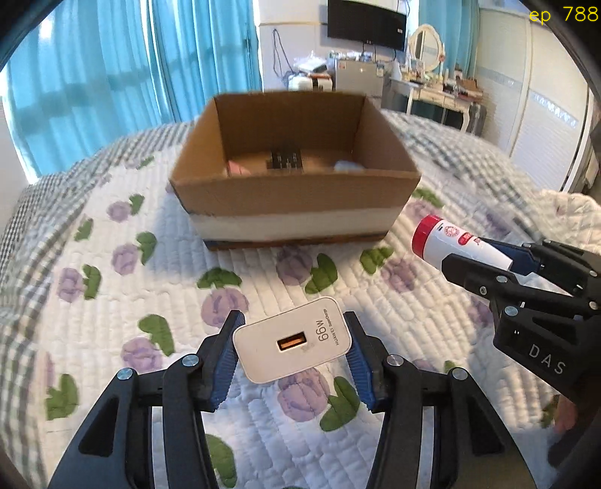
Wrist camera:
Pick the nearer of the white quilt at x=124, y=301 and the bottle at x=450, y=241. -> bottle
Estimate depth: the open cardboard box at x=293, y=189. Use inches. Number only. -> 6.9
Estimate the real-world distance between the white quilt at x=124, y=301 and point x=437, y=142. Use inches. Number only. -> 20.7
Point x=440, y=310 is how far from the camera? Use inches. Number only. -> 7.9
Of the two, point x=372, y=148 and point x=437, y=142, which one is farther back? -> point x=437, y=142
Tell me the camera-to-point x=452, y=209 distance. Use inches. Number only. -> 9.7
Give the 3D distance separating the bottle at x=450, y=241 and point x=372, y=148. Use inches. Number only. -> 7.7
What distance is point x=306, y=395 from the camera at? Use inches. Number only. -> 6.5
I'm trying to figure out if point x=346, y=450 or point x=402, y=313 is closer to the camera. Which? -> point x=346, y=450
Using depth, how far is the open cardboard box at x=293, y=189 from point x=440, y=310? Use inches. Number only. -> 7.4
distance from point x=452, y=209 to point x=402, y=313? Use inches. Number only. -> 6.4
